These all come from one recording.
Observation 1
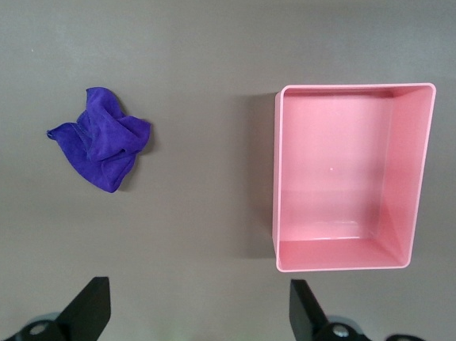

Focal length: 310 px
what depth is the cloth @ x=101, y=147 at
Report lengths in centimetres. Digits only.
53.9

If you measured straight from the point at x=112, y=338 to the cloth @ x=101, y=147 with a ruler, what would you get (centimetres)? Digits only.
45.5

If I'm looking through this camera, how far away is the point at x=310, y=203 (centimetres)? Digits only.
62.1

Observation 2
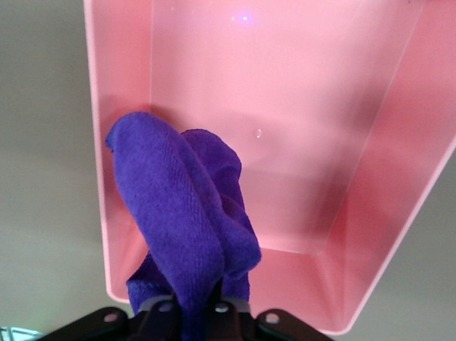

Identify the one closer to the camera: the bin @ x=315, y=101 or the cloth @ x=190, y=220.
cloth

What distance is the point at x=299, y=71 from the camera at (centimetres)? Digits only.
28.0

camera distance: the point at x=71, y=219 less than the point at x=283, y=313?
No.

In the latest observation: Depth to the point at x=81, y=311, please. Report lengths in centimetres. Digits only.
47.9

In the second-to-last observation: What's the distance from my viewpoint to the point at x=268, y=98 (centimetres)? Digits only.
57.0

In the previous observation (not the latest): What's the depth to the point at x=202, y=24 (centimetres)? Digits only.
53.5

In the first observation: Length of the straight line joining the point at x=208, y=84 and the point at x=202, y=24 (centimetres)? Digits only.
10.2

